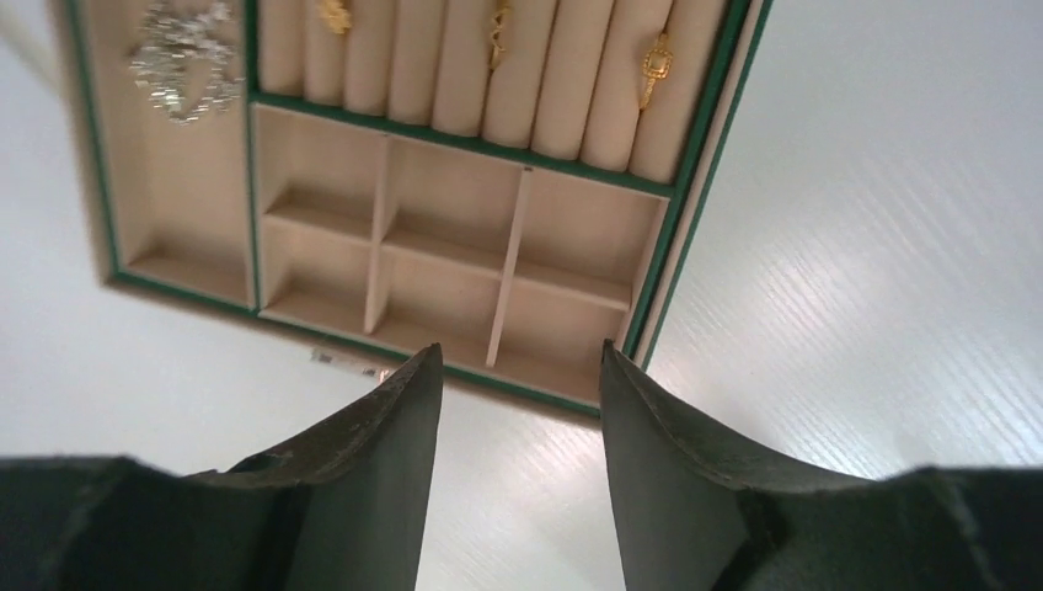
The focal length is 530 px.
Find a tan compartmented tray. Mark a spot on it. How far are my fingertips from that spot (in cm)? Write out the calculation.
Where the fingertips would meet: pixel (520, 356), depth ≈ 14.9 cm
Tan compartmented tray: pixel (374, 233), depth ≈ 20.1 cm
Forward = object depth − fingertip depth = 20.1 − 14.9 = 5.2 cm
Right of the fingertips ≈ -5.6 cm
Down from the fingertips ≈ -4.1 cm
Straight-line distance = √(forward² + right² + down²) = √(5.2² + (-5.6)² + (-4.1)²) = 8.7 cm
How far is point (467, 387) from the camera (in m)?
0.212
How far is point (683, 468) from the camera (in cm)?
7.1
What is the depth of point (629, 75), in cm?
17.7
